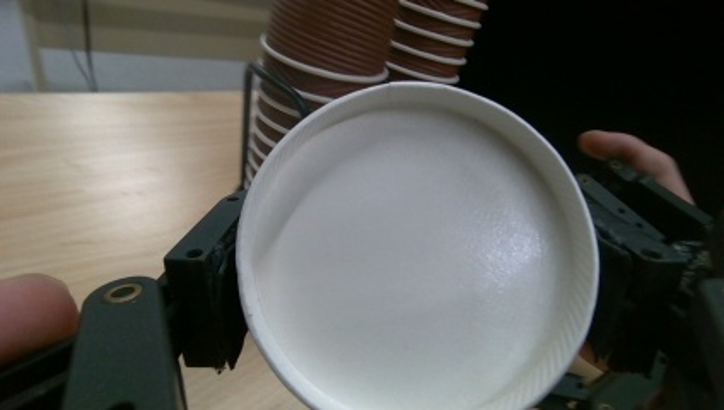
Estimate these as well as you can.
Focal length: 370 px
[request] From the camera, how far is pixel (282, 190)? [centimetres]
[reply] 8.6 cm
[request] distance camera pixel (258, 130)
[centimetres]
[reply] 26.6 cm
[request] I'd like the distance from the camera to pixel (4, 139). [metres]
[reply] 0.317 m
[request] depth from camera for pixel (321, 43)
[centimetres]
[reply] 22.1 cm
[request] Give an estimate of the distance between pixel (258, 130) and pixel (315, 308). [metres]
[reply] 0.208 m
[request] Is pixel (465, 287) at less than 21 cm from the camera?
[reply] yep
